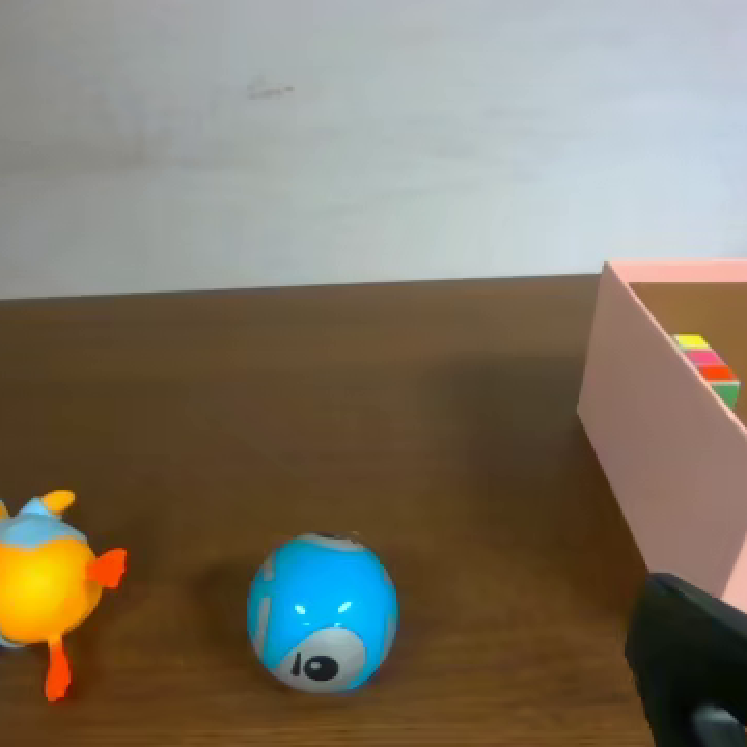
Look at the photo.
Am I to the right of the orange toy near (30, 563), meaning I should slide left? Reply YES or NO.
YES.
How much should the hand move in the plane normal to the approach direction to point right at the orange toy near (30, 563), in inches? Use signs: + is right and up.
-4.5, -4.5
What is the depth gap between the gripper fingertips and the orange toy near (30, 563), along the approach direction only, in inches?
5.5
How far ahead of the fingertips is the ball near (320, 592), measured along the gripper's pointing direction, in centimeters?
11.4
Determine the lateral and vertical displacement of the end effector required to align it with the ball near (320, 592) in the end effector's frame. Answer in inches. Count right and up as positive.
0.1, -4.2
